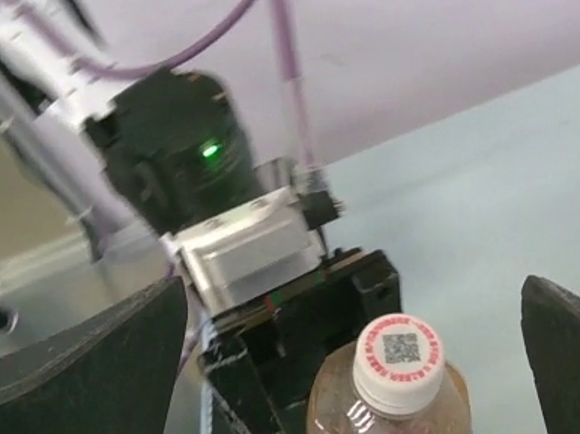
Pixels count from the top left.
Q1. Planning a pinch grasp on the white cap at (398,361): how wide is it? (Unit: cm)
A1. roughly 2.9 cm

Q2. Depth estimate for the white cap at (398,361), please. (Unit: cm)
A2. The camera is 19.2 cm from the white cap at (398,361).

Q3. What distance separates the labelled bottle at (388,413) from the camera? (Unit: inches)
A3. 7.8 in.

